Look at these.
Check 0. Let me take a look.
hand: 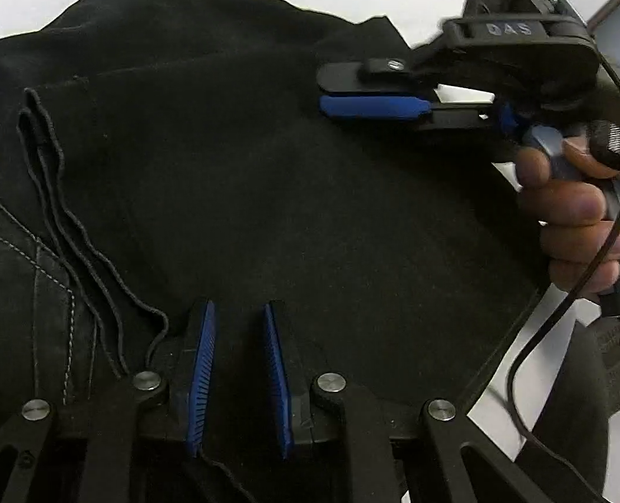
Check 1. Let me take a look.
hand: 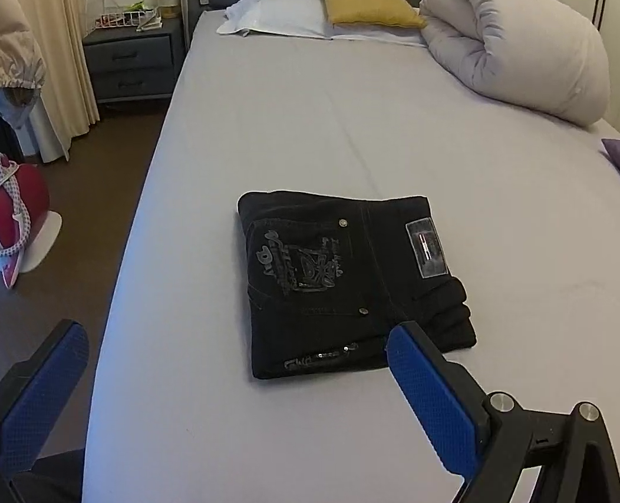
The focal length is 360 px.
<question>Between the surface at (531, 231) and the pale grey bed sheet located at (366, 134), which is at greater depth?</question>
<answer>the pale grey bed sheet located at (366, 134)</answer>
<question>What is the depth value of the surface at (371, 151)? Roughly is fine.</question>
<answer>71 centimetres or so.</answer>
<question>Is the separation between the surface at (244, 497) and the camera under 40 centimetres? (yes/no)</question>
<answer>yes</answer>
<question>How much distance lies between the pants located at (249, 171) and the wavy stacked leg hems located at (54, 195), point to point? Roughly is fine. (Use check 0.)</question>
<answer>My estimate is 7 centimetres.</answer>
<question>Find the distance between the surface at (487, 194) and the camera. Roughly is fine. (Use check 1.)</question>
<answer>Depth: 66 centimetres.</answer>
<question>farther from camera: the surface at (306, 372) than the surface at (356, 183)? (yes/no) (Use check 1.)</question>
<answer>no</answer>
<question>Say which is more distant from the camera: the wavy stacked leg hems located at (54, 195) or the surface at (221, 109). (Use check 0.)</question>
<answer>I think the surface at (221, 109).</answer>
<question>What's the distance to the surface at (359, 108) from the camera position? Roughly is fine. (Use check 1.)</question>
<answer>Close to 84 centimetres.</answer>
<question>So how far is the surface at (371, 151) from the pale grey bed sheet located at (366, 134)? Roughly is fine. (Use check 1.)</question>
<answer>It's about 7 centimetres.</answer>
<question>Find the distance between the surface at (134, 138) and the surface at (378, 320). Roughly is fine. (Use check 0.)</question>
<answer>The distance is about 11 centimetres.</answer>
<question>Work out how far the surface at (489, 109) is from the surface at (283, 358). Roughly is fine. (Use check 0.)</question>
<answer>16 centimetres</answer>
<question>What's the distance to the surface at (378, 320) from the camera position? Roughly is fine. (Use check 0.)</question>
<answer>It's 14 centimetres away.</answer>
